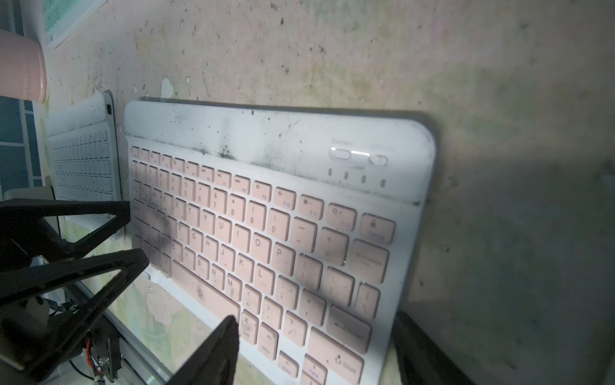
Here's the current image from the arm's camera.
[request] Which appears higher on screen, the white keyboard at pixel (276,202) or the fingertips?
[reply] the white keyboard at pixel (276,202)
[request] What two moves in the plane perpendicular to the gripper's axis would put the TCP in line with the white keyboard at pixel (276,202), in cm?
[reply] 1.9 cm left, 3.5 cm up
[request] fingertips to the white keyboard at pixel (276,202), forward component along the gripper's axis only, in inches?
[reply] 1.6 in
